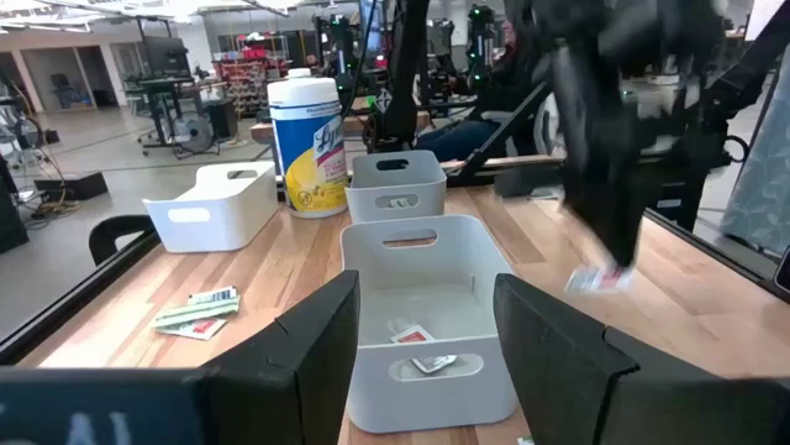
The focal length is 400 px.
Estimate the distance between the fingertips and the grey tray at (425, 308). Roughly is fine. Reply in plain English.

The grey tray at (425, 308) is located 317 mm from the end effector's fingertips.

